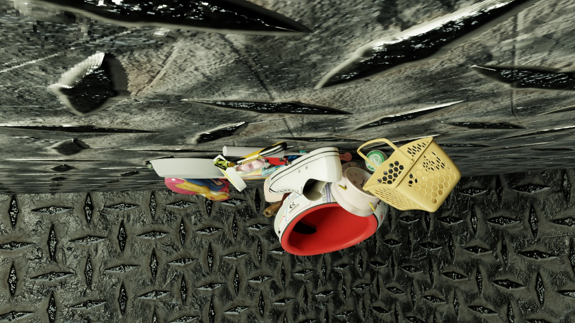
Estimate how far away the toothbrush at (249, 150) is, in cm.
83.2
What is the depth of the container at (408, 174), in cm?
82.1
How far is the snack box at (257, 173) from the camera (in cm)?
118.4
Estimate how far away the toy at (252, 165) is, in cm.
93.4
